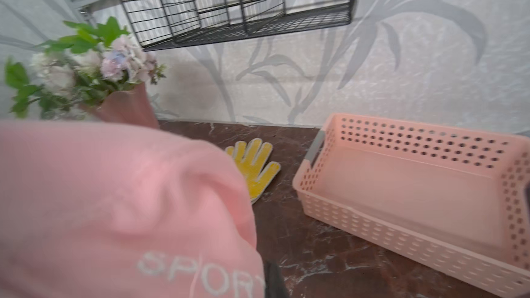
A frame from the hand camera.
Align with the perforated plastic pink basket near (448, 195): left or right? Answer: right
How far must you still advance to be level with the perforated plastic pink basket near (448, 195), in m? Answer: 0.217 m
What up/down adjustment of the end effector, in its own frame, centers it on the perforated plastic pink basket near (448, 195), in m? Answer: 0.129 m down
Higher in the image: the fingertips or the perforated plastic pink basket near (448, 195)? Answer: the perforated plastic pink basket near (448, 195)
